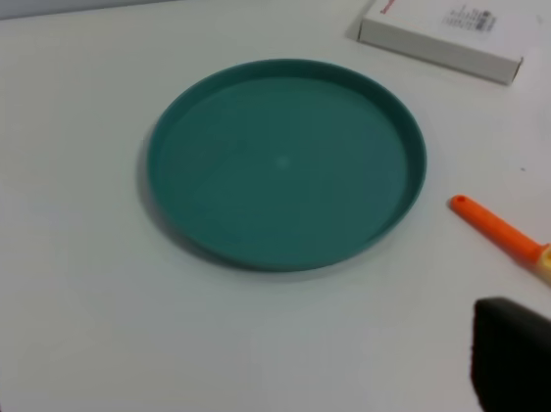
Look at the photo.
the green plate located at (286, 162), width Approximately 8.9 in
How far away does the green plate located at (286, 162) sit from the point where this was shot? Approximately 19.8 in
